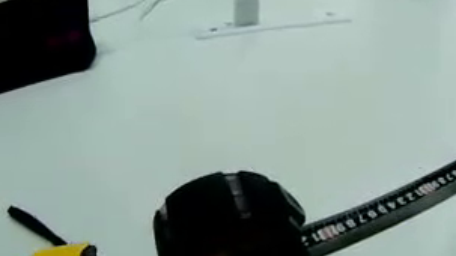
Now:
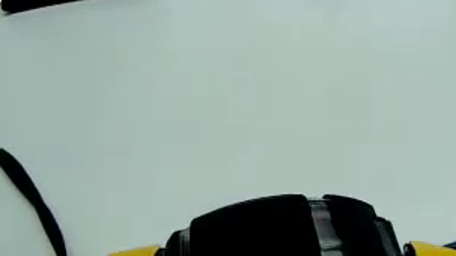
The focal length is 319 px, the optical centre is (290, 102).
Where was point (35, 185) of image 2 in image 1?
[46, 227]
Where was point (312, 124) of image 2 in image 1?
[241, 147]
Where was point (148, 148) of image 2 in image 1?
[126, 185]
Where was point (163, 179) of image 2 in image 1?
[141, 204]
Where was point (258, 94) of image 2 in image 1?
[198, 133]
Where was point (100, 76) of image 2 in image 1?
[76, 140]
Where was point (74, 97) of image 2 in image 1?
[60, 159]
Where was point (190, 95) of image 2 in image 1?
[148, 143]
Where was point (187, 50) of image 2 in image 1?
[139, 110]
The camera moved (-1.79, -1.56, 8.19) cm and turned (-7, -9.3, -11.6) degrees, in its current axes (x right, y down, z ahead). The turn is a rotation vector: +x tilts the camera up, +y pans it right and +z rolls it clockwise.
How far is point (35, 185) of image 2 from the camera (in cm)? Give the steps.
In image 1: (46, 227)
Lens distortion: too large to triangulate
Depth ≈ 15.4 cm
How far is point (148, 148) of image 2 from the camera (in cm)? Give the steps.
In image 1: (126, 185)
Lens distortion: too large to triangulate
Depth ≈ 19.8 cm
